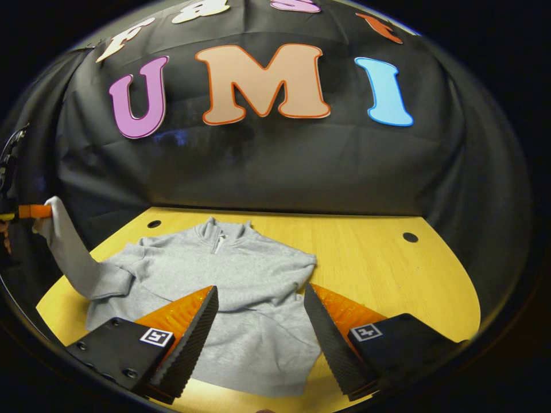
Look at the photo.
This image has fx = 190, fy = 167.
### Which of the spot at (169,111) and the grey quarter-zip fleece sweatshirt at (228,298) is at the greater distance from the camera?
the spot at (169,111)

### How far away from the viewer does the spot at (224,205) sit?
61.9 cm

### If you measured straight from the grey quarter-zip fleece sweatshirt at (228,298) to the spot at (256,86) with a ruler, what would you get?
57.4 cm

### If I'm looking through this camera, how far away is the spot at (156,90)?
37.5 cm

